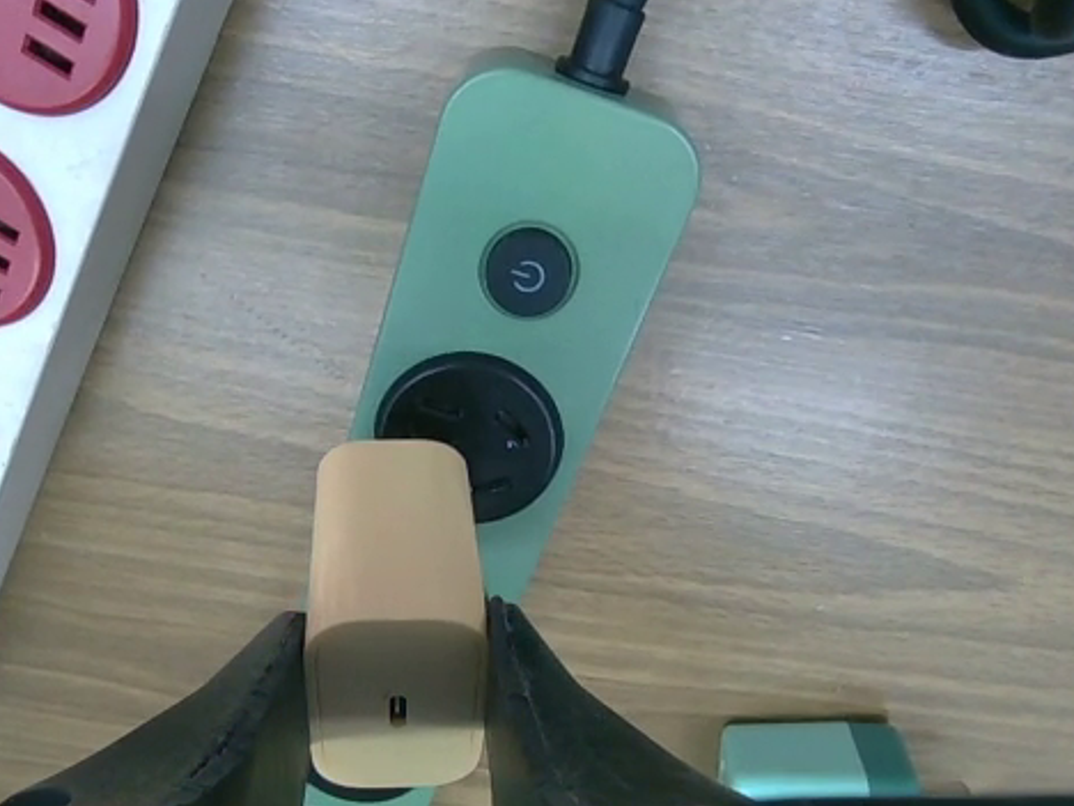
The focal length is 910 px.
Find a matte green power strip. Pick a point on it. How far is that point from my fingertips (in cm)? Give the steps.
Where the fingertips would meet: at (401, 627), depth ~ 14.9 cm
Matte green power strip: at (570, 159), depth ~ 15.0 cm
Forward = object depth - fingertip depth = 15.0 - 14.9 = 0.1 cm
Right of the fingertips ~ 2.8 cm
Down from the fingertips ~ -7.7 cm
Distance = sqrt(forward**2 + right**2 + down**2) = sqrt(0.1**2 + 2.8**2 + (-7.7)**2) = 8.2 cm
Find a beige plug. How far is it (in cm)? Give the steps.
Position in the image: (395, 600)
Edges: (308, 614), (485, 614)
Apparent span = 485 - 308 = 177 px
Actual span ~ 2.6 cm
Depth = focal length * actual span / apparent span = 910 * 2.6 / 177 = 13.4 cm
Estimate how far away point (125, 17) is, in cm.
14.4
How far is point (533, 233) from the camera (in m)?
0.156
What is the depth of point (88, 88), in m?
0.150
